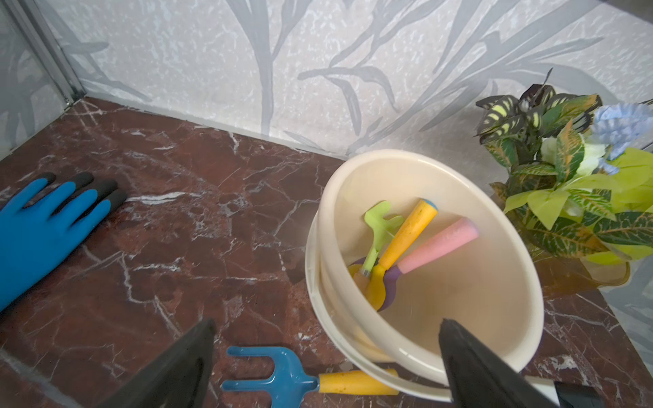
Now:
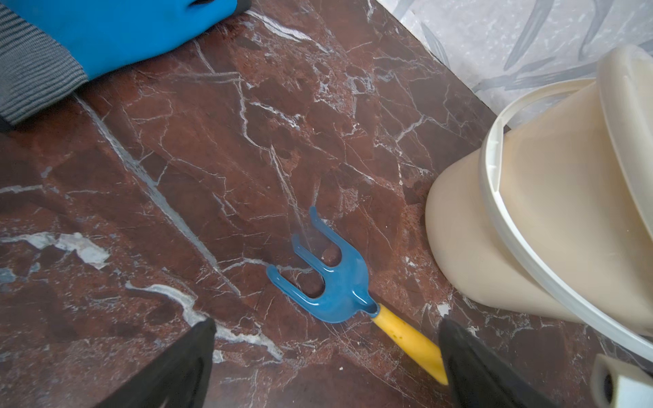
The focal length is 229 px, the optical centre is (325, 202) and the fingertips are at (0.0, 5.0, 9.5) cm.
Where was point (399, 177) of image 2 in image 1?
[281, 264]
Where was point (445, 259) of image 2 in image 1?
[325, 323]
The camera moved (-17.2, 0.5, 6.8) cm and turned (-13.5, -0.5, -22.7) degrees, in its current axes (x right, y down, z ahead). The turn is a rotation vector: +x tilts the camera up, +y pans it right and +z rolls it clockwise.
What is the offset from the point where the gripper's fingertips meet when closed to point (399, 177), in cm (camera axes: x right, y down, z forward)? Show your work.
Same point in image 1: (281, 264)
Lens distortion: small
Corrected for the turn = (281, 264) rotated by (13.5, 0.5, 22.7) degrees = (275, 189)
Shift in x = 275 − 399 = -124 px
Pixels from centre = 275 − 325 = -50 px
Depth = (focal length × move right − pixels from centre × move ahead) ÷ shift = (229 × (-17.2) − (-50) × 6.8) ÷ (-124) = (-3938.8 − (-340)) ÷ (-124) = -3598.8 ÷ (-124) = 29.0 cm
Right of the camera ≈ 9.4 cm
Down from the camera ≈ -3.0 cm
From the fingertips = (right, down, depth) − fingertips = (9.4, -3.0, 29.0) − (0.0, 5.0, 9.5) = (9.4, -8.0, 19.5) cm
Between the fingers? no
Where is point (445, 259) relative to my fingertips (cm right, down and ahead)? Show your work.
Same point in image 1: (325, 323)
Lens distortion: small
Corrected for the turn = (325, 323) rotated by (13.5, 0.5, 22.7) degrees = (294, 254)
Shift in x = 294 − 445 = -151 px
Pixels from centre = 294 − 325 = -31 px
Depth = (focal length × move right − pixels from centre × move ahead) ÷ shift = (229 × (-17.2) − (-31) × 6.8) ÷ (-151) = (-3938.8 − (-210.8)) ÷ (-151) = -3728 ÷ (-151) = 24.7 cm
Right of the camera ≈ 13.0 cm
Down from the camera ≈ 5.8 cm
From the fingertips = (right, down, depth) − fingertips = (13.0, 5.8, 24.7) − (0.0, 5.0, 9.5) = (13.0, 0.8, 15.2) cm
Between the fingers? no
